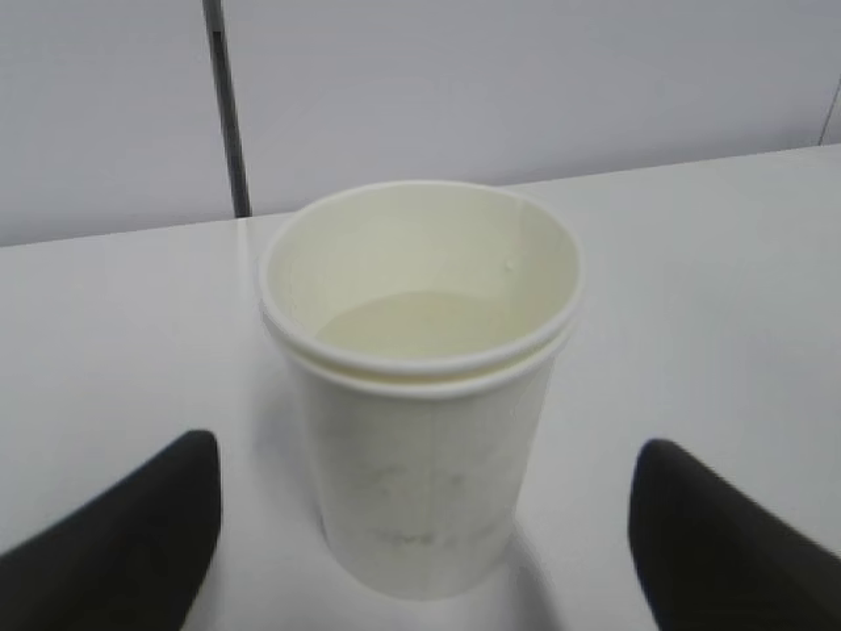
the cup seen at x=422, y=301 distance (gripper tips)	71 mm
